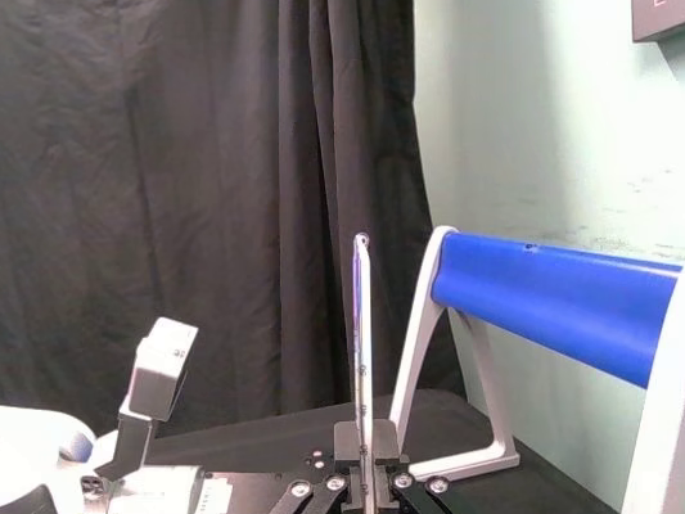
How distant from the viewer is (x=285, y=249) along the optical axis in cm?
105.3

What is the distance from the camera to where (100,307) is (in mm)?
1225

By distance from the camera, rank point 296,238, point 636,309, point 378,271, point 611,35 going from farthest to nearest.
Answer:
1. point 296,238
2. point 378,271
3. point 611,35
4. point 636,309

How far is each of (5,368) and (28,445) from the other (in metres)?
1.14

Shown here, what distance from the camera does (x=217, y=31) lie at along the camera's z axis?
1.13m

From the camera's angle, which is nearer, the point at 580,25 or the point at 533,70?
the point at 580,25

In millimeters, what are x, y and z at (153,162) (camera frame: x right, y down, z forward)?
(-442, -221, 1172)

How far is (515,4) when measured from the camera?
94.1cm

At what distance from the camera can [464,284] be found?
0.46 m

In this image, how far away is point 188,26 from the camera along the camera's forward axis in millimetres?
1131

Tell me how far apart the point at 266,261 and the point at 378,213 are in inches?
12.19

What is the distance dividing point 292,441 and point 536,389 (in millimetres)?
596

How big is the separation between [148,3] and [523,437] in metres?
1.28

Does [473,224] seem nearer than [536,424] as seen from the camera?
No

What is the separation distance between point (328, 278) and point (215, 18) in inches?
25.16

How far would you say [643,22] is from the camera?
65.1 centimetres

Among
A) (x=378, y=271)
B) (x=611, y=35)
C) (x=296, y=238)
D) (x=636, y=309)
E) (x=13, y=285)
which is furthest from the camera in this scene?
(x=13, y=285)

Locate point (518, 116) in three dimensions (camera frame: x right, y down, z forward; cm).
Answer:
(34.0, -27.3, 98.0)

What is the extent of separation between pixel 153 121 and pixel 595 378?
3.470 ft

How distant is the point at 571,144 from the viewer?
2.806 ft

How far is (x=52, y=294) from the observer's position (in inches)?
48.47

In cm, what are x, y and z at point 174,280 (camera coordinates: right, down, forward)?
(-40.1, 5.7, 119.9)

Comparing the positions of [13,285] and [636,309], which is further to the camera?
[13,285]
